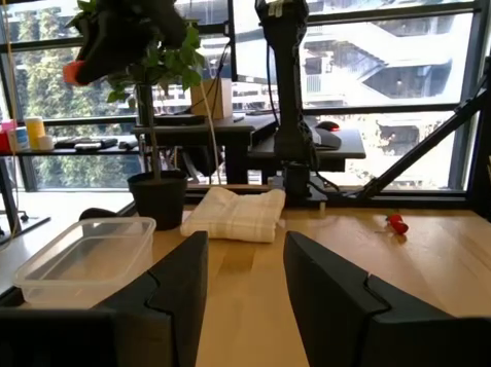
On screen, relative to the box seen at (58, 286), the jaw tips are higher.
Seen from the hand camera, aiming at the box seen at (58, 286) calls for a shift down.
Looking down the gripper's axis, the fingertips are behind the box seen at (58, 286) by 19 cm.
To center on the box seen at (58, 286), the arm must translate left.
